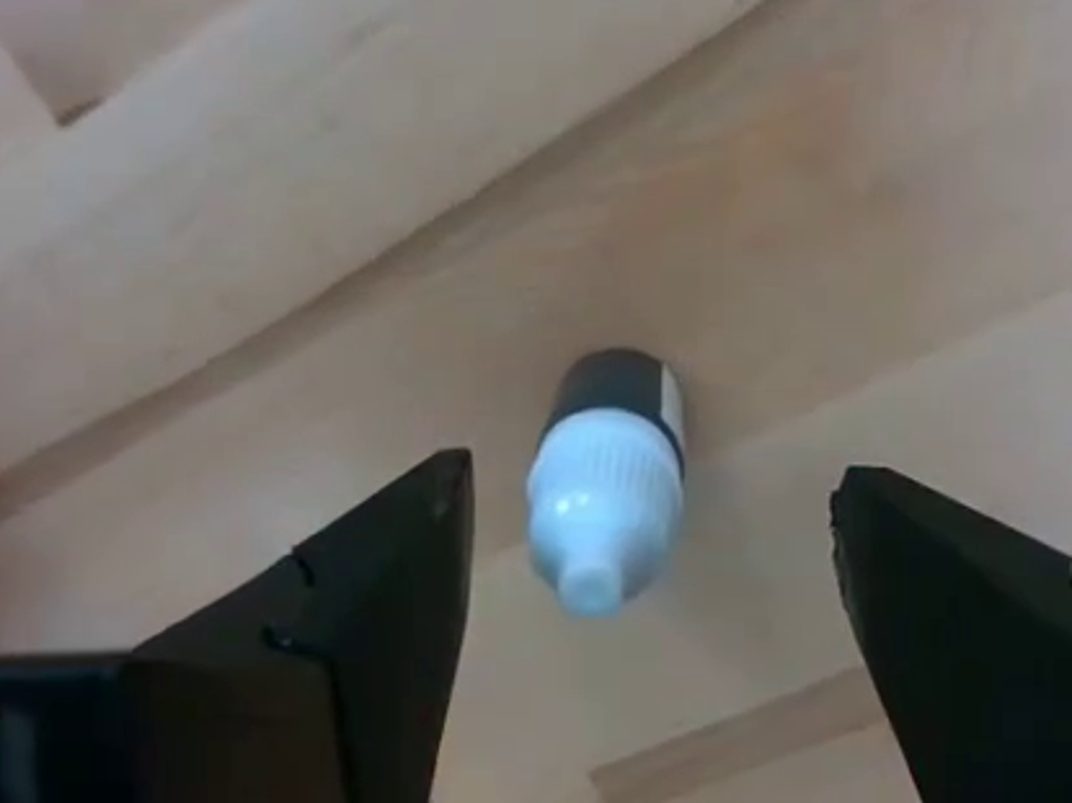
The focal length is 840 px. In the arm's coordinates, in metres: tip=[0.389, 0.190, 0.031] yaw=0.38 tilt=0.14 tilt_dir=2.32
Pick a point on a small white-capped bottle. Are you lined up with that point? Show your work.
Small white-capped bottle: at (605, 473)
Going straight down, the gripper lands at: (663, 492)
Error right in the picture ≈ -0.007 m
Error up in the picture ≈ 0.004 m
Picture right, in the arm's axes = (cos(yaw), sin(yaw)) = (cos(0.38), sin(0.38)) = (0.929, 0.371)
Picture up, in the arm's axes = (-sin(yaw), cos(yaw)) = (-0.371, 0.929)
Move = error right × picture right + error up × picture up = -0.007 × (0.929, 0.371) + 0.004 × (-0.371, 0.929) = (-0.008, 0.001) m
New position = tip + move = (0.389, 0.190) + (-0.008, 0.001) = (0.381, 0.191) m
Distance to move = √((-0.008)² + 0.001²) = 0.008 m
Lined up (within 0.02 m)? 0.008 < 0.02, so yes
